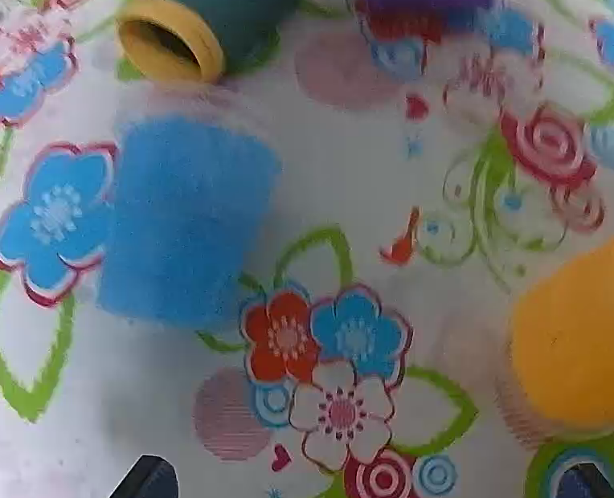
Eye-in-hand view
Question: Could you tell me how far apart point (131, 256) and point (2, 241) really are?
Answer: 13.3 centimeters

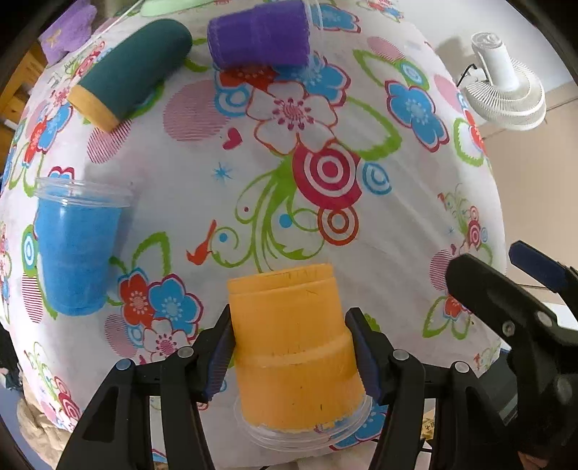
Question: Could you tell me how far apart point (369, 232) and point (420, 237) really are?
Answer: 5.0 centimeters

